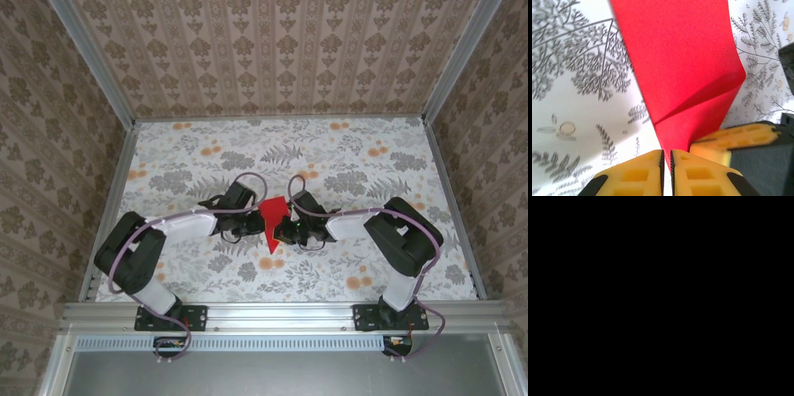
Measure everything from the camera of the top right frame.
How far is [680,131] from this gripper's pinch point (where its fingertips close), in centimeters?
3.6

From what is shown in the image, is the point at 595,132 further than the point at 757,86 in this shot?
No

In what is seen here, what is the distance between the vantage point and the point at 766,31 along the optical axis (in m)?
0.16

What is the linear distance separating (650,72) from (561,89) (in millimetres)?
53

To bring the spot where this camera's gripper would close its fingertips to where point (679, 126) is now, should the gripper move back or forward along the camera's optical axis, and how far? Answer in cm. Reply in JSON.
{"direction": "forward", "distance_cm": 3.2}

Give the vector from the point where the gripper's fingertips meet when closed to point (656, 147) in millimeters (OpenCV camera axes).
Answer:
(-8, 3, 27)

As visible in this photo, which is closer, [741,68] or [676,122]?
[676,122]

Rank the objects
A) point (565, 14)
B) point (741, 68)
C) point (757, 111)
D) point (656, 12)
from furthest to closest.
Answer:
point (757, 111)
point (741, 68)
point (656, 12)
point (565, 14)

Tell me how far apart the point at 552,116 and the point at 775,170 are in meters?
0.13

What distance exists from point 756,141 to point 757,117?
0.282 feet

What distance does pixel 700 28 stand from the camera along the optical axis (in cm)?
12.1

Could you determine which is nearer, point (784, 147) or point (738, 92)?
point (784, 147)

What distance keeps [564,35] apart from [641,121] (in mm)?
67

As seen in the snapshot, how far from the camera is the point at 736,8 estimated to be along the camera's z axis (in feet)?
0.45

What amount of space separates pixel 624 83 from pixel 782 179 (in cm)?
11.1

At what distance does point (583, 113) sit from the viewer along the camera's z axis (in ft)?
0.30

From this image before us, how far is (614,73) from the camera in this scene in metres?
0.10

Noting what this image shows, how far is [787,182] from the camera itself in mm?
94

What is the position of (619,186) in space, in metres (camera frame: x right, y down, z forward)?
(-0.016, 0.031, 0.056)

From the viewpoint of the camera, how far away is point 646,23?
10.1 cm

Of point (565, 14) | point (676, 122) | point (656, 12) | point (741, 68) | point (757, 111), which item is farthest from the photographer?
point (757, 111)

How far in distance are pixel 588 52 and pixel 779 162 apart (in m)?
0.13

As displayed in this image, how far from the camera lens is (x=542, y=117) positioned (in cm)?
8.3

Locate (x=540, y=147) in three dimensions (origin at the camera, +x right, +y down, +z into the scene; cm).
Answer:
(-6.7, 2.6, 8.5)

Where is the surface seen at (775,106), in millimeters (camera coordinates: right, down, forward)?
(136, 10, 194)

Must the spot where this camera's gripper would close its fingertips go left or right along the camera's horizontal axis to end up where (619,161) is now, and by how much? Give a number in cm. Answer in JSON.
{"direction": "left", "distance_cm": 3.3}

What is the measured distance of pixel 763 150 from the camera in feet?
0.31
